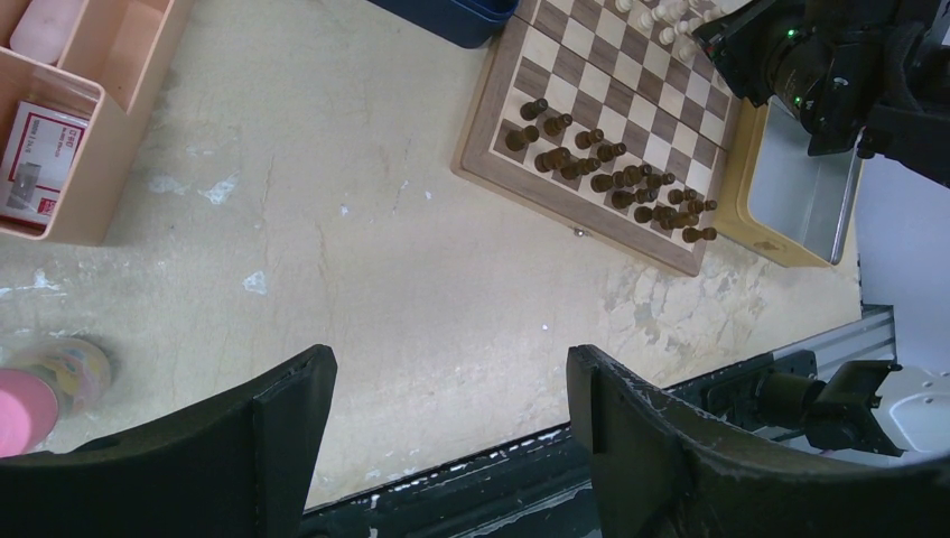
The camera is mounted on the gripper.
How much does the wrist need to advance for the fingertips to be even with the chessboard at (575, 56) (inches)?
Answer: 14.2 inches.
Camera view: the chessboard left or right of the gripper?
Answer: Right, I think.
